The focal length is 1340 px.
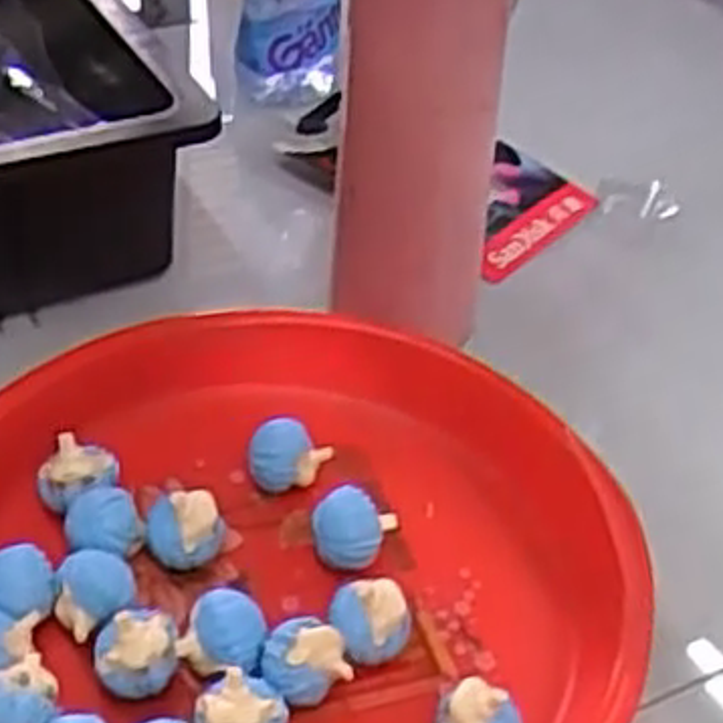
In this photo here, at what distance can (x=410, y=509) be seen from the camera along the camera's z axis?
20.93 inches

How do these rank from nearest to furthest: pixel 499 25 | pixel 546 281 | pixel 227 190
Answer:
pixel 499 25, pixel 546 281, pixel 227 190

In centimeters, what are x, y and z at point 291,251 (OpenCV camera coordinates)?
(-4.4, -7.0, 85.1)

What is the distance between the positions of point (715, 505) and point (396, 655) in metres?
0.15

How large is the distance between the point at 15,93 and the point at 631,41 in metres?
0.39

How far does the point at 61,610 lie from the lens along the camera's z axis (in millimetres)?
468

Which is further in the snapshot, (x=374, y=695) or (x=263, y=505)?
(x=263, y=505)

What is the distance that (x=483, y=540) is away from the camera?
512 millimetres

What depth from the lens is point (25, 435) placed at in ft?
1.68

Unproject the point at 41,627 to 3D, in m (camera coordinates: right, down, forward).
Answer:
(-0.107, 0.088, 0.463)

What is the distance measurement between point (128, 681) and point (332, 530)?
0.293 feet

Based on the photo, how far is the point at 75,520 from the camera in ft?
1.61

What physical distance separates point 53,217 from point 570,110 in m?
0.32

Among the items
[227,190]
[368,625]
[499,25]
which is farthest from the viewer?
[227,190]

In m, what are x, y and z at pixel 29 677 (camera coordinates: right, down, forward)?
(-0.104, 0.098, 0.435)

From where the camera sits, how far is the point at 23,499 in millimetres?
507

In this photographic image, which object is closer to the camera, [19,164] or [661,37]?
[19,164]

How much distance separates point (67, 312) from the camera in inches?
24.34

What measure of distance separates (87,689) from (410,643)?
0.362 feet

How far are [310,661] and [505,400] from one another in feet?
0.49

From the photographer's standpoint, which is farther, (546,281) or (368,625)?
(546,281)

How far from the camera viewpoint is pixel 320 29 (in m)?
0.75

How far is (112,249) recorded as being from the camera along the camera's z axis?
1.969 feet
